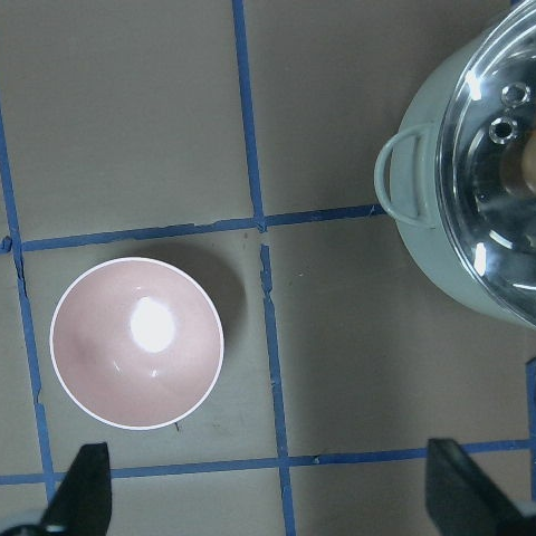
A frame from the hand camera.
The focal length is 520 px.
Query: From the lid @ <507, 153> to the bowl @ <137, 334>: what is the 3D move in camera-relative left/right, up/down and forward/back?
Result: Left 312 millimeters, down 157 millimeters, forward 87 millimeters.
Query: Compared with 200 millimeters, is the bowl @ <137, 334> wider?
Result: No.
